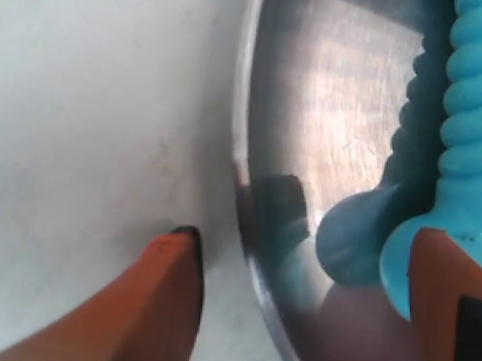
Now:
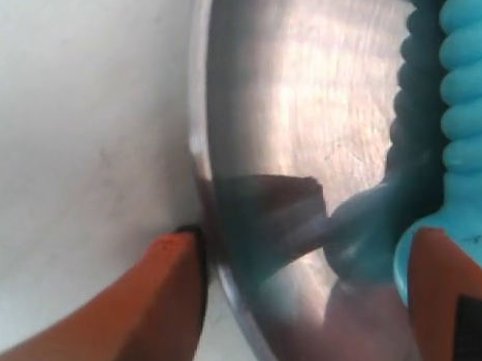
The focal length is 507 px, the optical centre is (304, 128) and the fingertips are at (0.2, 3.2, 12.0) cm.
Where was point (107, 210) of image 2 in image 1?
[164, 197]
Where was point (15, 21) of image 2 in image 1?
[93, 21]
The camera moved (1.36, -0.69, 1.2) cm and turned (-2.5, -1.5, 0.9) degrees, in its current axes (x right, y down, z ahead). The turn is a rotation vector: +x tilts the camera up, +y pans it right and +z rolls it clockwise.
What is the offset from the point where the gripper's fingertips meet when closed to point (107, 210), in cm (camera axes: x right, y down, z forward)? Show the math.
In image 1: (164, 197)
Lens distortion: small
Without the rotation = (164, 197) rotated by (2.5, 1.5, -0.9) degrees = (180, 176)
Parallax in x = 180 - 107 = 73 px
Pixels from centre = 180 - 304 = -124 px
Depth = (focal length * move right - pixels from centre * move ahead) / parallax = (507 * 1.36 - (-124) * 1.2) / 73 = (689.52 - (-148.8)) / 73 = 838.32 / 73 = 11.5 cm
Right of the camera = (x - centre x) * depth / focal length = (107 - 304) * 11.5 / 507 = -4.5 cm
Down from the camera = (y - centre y) * depth / focal length = (210 - 128) * 11.5 / 507 = 1.9 cm
Offset = (right, down, depth) - fingertips = (-4.5, 1.9, 11.5) - (0.2, 3.2, 12.0) = (-4.7, -1.3, -0.5) cm
Between the fingers? maybe
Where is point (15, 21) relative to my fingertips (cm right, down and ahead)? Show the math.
In image 1: (93, 21)
Lens distortion: small
Without the rotation = (93, 21) rotated by (2.5, 1.5, -0.9) degrees = (105, 2)
Parallax in x = 105 - 15 = 90 px
Pixels from centre = 105 - 304 = -199 px
Depth = (focal length * move right - pixels from centre * move ahead) / parallax = (507 * 1.36 - (-199) * 1.2) / 90 = (689.52 - (-238.8)) / 90 = 928.32 / 90 = 10.3 cm
Right of the camera = (x - centre x) * depth / focal length = (15 - 304) * 10.3 / 507 = -5.9 cm
Down from the camera = (y - centre y) * depth / focal length = (21 - 128) * 10.3 / 507 = -2.2 cm
Offset = (right, down, depth) - fingertips = (-5.9, -2.2, 10.3) - (0.2, 3.2, 12.0) = (-6.1, -5.4, -1.7) cm
Between the fingers? no
